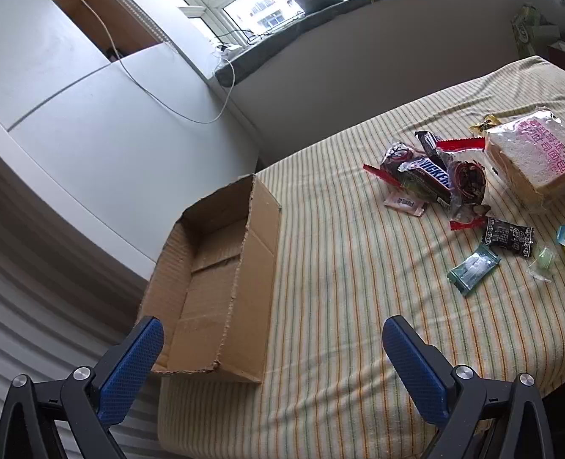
> For this image, determine the depth of the green packet at column 473, row 269. (Use 'skip' if it's out of view.)
165 millimetres
> Point to a chocolate bar, then give the depth in mm. (Use 'skip' if it's out of view.)
column 427, row 174, 226 millimetres
> What is the depth separation between the point at column 396, row 353 and the point at column 152, row 76, the farther of the two?
417 millimetres
